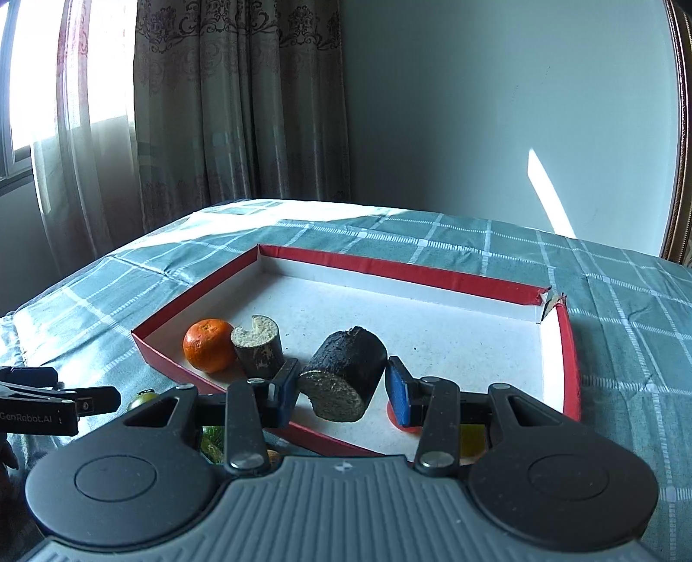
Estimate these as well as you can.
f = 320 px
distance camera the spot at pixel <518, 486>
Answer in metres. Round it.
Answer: 0.04
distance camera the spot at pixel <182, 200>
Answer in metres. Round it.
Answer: 0.91
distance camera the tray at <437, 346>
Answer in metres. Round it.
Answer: 0.25
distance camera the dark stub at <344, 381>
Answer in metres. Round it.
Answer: 0.11
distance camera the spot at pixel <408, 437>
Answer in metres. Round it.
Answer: 0.18
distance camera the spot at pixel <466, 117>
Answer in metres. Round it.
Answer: 0.91
